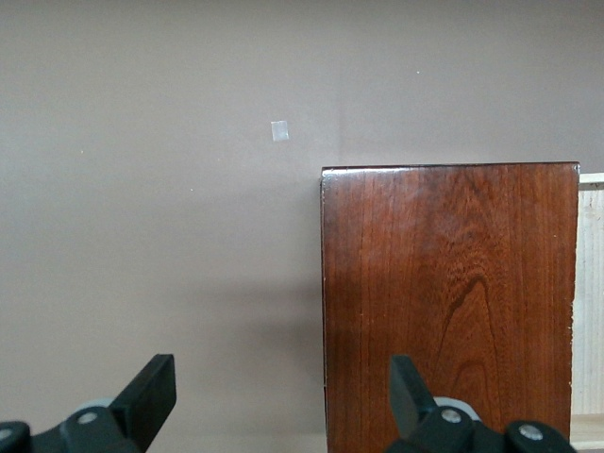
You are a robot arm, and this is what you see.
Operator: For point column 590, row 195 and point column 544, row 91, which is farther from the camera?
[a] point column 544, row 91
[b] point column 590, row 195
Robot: a
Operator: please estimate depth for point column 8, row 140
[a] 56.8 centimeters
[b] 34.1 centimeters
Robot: a
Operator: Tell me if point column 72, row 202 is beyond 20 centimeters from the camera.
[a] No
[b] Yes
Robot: b
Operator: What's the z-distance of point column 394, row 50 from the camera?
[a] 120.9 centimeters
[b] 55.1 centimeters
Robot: b
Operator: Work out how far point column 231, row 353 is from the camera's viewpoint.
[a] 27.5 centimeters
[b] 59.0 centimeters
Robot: b
